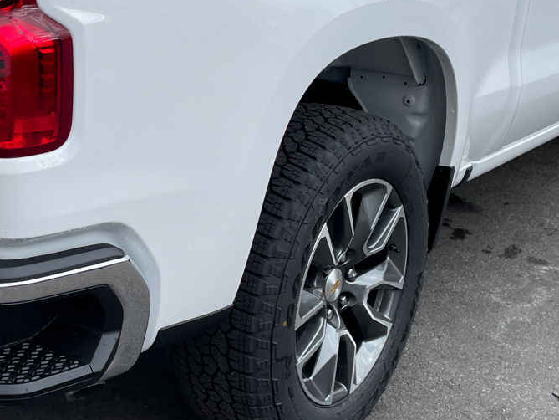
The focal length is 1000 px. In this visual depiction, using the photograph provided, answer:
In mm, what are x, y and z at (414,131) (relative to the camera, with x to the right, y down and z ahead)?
(391, -234, 3015)

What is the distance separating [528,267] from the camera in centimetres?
397

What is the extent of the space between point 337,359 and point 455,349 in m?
0.79

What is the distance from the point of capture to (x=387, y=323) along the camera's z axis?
2.77 meters

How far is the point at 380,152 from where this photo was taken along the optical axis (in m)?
2.48

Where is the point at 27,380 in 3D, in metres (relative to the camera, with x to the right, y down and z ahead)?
(-0.45, 0.31, 1.78)

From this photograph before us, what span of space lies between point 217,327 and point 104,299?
445 millimetres

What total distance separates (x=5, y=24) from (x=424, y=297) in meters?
2.34

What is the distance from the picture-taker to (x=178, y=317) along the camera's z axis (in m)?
2.02

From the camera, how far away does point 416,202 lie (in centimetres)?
274

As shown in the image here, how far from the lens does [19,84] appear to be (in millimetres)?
1599

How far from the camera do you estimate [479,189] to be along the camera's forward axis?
15.9 ft

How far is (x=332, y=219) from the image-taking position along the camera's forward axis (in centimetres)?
251

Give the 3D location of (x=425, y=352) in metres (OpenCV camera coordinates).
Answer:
(0.44, 0.44, 3.25)

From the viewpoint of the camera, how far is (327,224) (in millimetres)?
2497

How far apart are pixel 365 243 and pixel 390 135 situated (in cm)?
29

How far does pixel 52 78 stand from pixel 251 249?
2.32 ft
